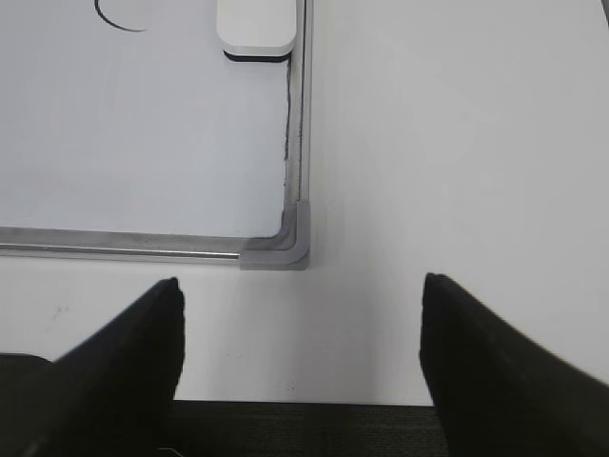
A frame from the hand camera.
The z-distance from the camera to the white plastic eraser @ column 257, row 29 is three hundred sixty-five millimetres.
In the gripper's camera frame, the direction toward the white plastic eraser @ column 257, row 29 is up.
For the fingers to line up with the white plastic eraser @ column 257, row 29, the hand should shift twenty-nine millimetres to the left.
